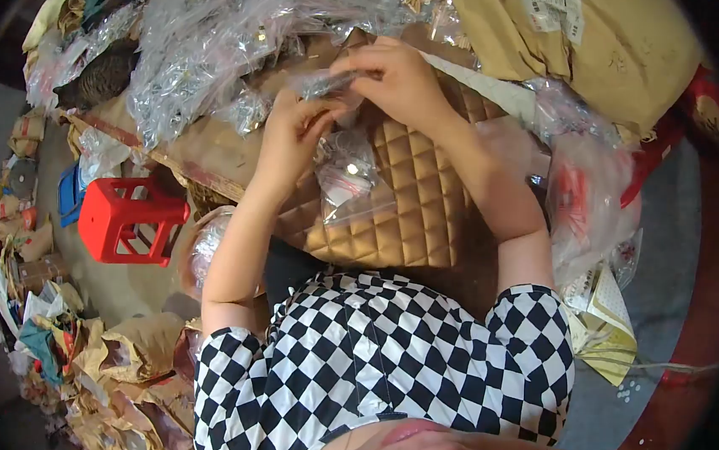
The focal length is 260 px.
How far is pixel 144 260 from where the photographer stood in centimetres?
99.7

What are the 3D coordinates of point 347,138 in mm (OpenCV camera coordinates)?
(-18, -138, 403)

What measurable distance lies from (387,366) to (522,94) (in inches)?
20.86

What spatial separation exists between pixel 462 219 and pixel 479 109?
211 millimetres

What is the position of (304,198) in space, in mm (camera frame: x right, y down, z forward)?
(-92, -45, 426)

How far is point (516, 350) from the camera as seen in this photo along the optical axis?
8.03 inches

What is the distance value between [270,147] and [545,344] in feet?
1.154

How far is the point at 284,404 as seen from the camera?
0.199 m

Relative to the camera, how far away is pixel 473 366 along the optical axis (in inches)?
8.50

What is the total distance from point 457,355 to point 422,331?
5.2 cm

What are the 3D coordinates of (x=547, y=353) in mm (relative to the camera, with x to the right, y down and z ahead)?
(186, 124, 180)

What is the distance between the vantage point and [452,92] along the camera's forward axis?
1.333 ft

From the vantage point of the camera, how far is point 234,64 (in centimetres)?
36.2

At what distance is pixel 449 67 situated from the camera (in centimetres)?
42.3

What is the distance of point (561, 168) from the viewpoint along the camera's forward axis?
0.377 metres

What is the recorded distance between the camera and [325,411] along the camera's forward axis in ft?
0.641

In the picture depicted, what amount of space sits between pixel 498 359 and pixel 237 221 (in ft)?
1.052

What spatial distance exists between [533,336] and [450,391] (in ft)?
0.332
